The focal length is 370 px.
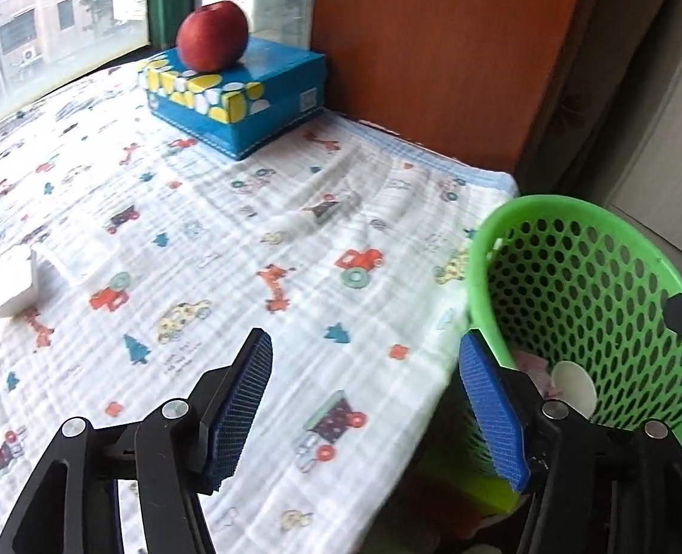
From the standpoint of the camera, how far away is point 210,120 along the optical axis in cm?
36.7

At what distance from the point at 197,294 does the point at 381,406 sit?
0.165 meters

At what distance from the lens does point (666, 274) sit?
0.271m

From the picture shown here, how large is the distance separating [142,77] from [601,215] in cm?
58.5

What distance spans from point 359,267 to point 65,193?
35.8 cm

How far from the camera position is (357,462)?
0.688 feet

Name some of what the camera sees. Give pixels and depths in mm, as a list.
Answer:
- white cup (574, 383): 362 mm
- red apple (212, 35): 320 mm
- patterned bed sheet (220, 238): 321 mm
- blue tissue box (244, 103): 339 mm

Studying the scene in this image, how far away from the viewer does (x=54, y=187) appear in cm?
34.9

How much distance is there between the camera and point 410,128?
425mm

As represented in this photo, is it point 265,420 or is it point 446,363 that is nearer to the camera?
point 265,420

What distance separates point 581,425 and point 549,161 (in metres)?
0.731

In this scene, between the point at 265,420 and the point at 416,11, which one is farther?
the point at 416,11

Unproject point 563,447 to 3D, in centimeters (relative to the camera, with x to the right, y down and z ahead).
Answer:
(4.5, 3.7, 6.1)

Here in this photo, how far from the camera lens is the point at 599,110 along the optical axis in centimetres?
51.2

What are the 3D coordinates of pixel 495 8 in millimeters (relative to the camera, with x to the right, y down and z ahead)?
(150, -263, 270)

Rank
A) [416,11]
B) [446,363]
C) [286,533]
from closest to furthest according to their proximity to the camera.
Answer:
1. [286,533]
2. [446,363]
3. [416,11]

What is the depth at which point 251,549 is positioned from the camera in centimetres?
17.1

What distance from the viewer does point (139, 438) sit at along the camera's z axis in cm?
6.7
